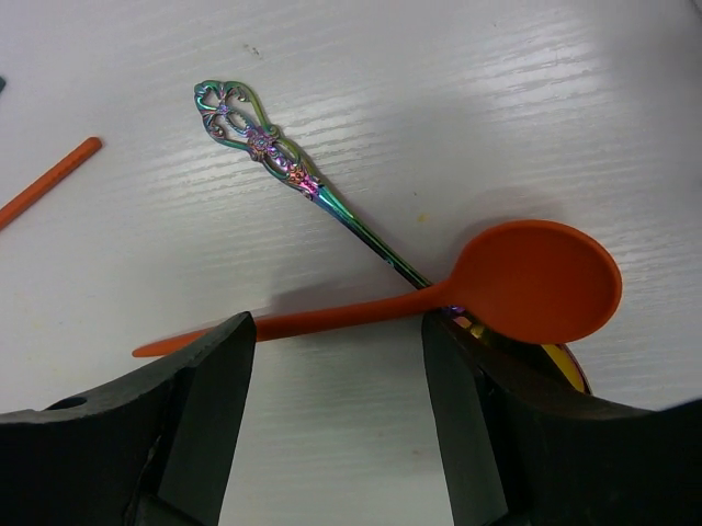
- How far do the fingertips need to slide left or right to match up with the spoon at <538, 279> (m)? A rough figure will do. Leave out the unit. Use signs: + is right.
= 0.06
